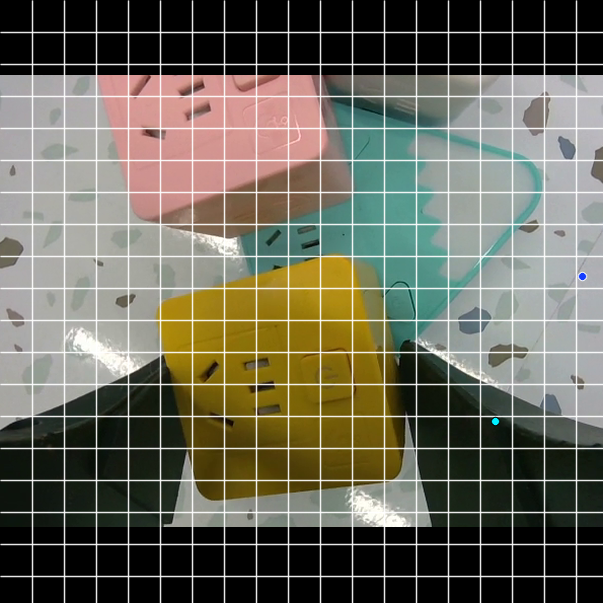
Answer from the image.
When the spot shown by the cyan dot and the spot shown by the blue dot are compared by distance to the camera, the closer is the spot shown by the cyan dot.
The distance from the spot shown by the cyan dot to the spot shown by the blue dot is 15.4 centimetres.
